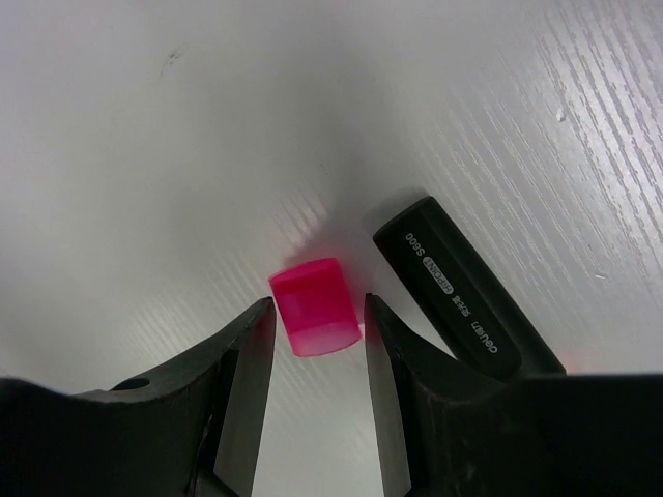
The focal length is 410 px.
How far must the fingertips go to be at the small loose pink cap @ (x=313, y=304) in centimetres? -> The straight-line distance between the gripper tips and the small loose pink cap @ (x=313, y=304) is 0.9 cm.
